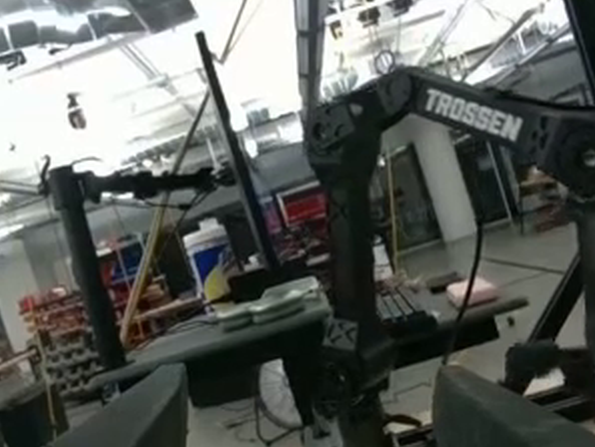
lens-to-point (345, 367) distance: 0.70 meters
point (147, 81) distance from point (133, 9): 1.06 meters
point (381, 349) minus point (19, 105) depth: -3.31 meters
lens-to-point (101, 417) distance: 0.08 meters
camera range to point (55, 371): 3.53 meters
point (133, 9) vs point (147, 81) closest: Point (133, 9)
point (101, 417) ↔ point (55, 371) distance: 3.79 meters
